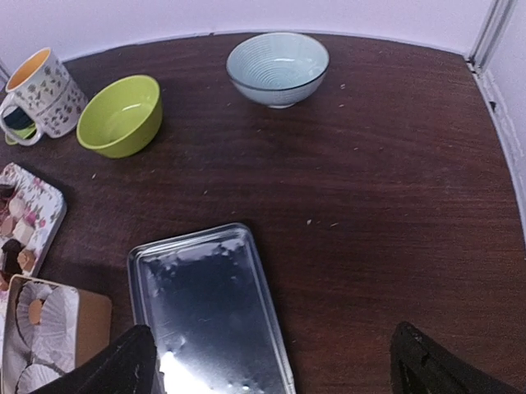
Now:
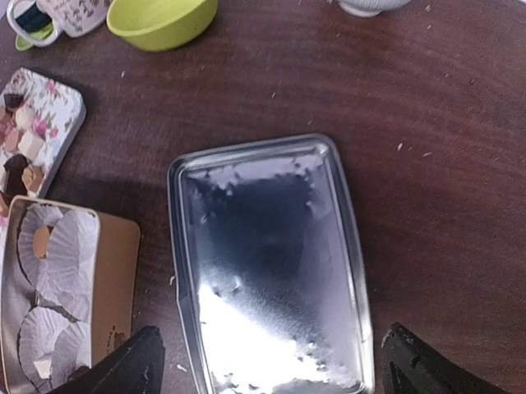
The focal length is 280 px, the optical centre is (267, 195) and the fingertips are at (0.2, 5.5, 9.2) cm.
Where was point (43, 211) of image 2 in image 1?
[36, 287]
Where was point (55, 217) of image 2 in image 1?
[46, 292]
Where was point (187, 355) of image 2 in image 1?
out of view
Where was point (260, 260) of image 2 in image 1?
[199, 323]
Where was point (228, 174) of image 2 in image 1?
[172, 258]
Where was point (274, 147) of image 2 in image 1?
[205, 235]
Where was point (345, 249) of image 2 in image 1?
[265, 311]
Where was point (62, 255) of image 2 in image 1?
[53, 322]
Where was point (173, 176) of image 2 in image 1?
[132, 261]
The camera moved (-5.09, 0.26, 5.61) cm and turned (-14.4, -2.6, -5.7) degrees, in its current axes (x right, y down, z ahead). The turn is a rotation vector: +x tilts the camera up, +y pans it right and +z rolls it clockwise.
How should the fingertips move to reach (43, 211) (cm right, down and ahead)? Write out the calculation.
In image 1: (36, 287)
Lens distortion: too large to triangulate
Estimated depth: about 19.6 cm
Right of the camera: about -20.3 cm
Down from the camera: about 1.5 cm
From the fingertips = (right, down, depth) - fingertips = (-20.3, 1.5, 19.6) - (0.2, 5.5, 9.2) = (-20.5, -4.0, 10.4) cm
Is that point where the fingertips would close? no
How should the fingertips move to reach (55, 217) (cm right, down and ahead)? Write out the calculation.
In image 1: (46, 292)
Lens distortion: too large to triangulate
Estimated depth: about 20.2 cm
Right of the camera: about -19.2 cm
Down from the camera: about 2.0 cm
From the fingertips = (right, down, depth) - fingertips = (-19.2, 2.0, 20.2) - (0.2, 5.5, 9.2) = (-19.4, -3.5, 11.0) cm
Is that point where the fingertips would close? no
